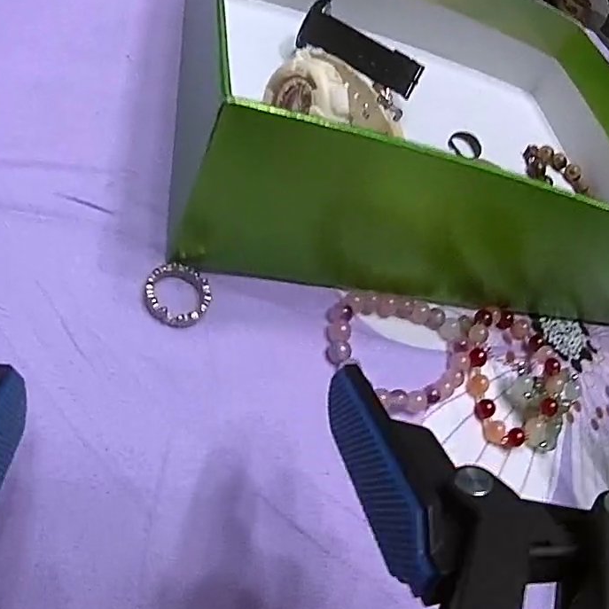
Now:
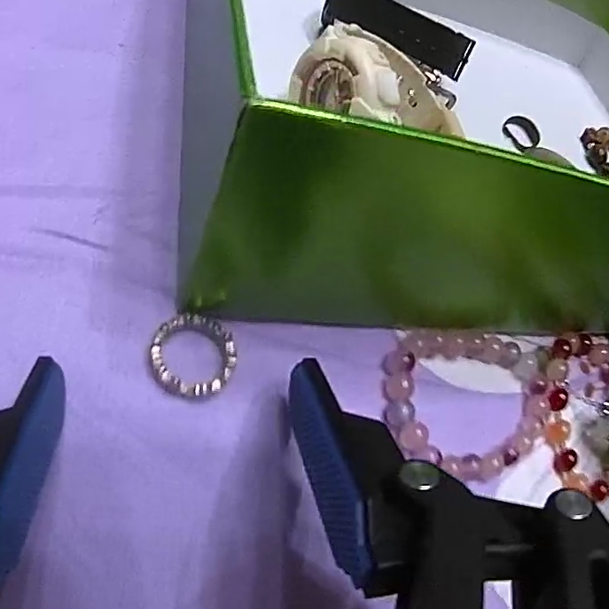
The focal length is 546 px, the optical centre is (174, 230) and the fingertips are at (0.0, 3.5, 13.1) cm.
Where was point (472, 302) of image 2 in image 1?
[406, 274]
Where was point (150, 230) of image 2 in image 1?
[147, 200]
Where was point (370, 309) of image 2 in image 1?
[318, 272]
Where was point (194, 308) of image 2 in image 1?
[179, 259]
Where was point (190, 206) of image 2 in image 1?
[178, 182]
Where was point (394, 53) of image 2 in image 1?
[352, 74]
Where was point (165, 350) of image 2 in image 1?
[156, 288]
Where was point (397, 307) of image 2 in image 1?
[341, 271]
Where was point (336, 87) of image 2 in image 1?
[300, 98]
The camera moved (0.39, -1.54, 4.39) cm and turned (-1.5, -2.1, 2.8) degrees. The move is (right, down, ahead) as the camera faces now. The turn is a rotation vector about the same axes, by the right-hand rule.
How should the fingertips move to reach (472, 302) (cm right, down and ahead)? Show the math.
Match in image 1: (406, 274)
Lens distortion: too large to triangulate
Estimated depth: about 13.8 cm
Right of the camera: about 8.5 cm
Down from the camera: about 2.1 cm
Offset = (right, down, depth) - fingertips = (8.5, 2.1, 13.8) - (0.0, 3.5, 13.1) = (8.5, -1.4, 0.7) cm
Is that point where the fingertips would close? no
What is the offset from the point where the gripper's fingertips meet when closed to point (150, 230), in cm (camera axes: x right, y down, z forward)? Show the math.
Match in image 1: (147, 200)
Lens distortion: small
Corrected for the turn = (147, 200) rotated by (1.5, 2.1, -2.8) degrees = (165, 187)
Shift in y = 187 - 230 = -43 px
Pixels from centre = 187 - 230 = -43 px
Depth = (focal length * move down - pixels from centre * move ahead) / shift = (546 * (-1.54) - (-43) * 4.39) / (-43) = (-840.84 - (-188.77)) / (-43) = -652.07 / (-43) = 15.2 cm
Right of the camera = (x - centre x) * depth / focal length = (150 - 174) * 15.2 / 546 = -0.7 cm
Down from the camera = (y - centre y) * depth / focal length = (230 - 230) * 15.2 / 546 = 0.0 cm
Offset = (right, down, depth) - fingertips = (-0.7, 0.0, 15.2) - (0.0, 3.5, 13.1) = (-0.7, -3.5, 2.1) cm
Is that point where the fingertips would close? no
